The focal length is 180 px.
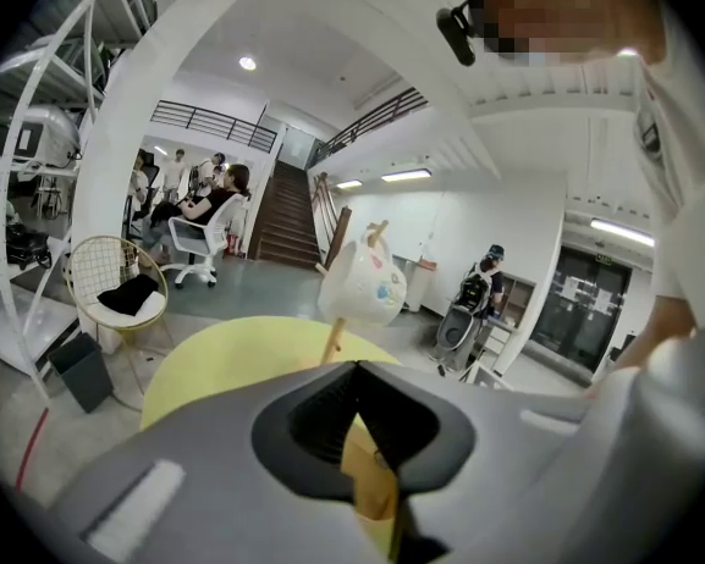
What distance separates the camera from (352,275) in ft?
0.630

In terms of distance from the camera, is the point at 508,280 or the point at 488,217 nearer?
the point at 508,280

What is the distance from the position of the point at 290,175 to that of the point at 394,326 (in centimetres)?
535.4

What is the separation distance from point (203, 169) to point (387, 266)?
3646 millimetres

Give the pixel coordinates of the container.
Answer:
(367, 469)

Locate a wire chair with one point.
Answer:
(117, 287)

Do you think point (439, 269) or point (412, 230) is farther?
point (412, 230)

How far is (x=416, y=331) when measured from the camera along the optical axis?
223.7 centimetres

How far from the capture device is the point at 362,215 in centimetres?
473.1

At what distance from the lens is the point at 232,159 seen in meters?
4.408

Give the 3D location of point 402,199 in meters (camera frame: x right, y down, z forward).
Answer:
(1.087, -1.780, 3.693)

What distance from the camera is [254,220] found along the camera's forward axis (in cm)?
243.3

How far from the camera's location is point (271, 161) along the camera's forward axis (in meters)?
2.441

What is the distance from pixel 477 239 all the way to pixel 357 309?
9.665 ft

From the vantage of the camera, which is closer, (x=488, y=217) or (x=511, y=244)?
(x=511, y=244)

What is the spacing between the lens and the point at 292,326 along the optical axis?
20.88 inches

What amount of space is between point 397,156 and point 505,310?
9.993 ft

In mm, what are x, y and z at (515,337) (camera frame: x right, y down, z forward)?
(1901, 670, 1716)

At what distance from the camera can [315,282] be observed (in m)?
2.626
